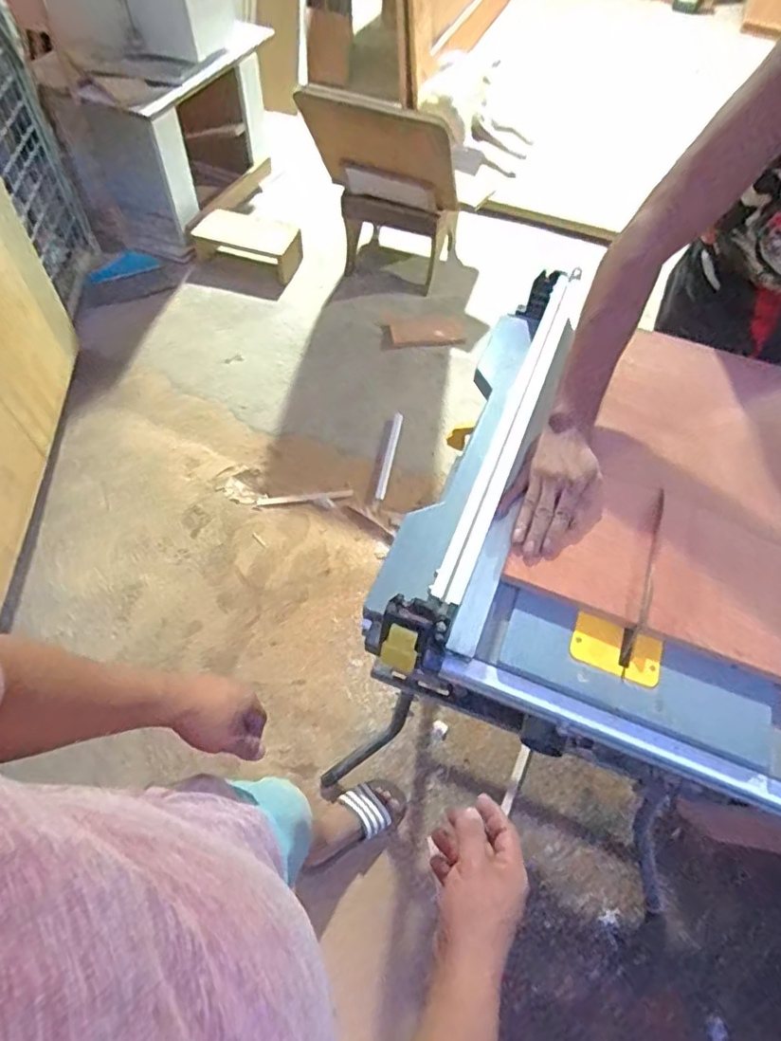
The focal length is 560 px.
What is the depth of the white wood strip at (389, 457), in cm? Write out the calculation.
Edge pixels: (397, 412), (375, 500)
Actual size: about 29.0 cm
Size in the image = sqrt((397 - 375)^2 + (500 - 412)^2) = 91 px
Distance = focal length * actual size / size in the image = 560 * 29.0 / 91 = 178.5 cm
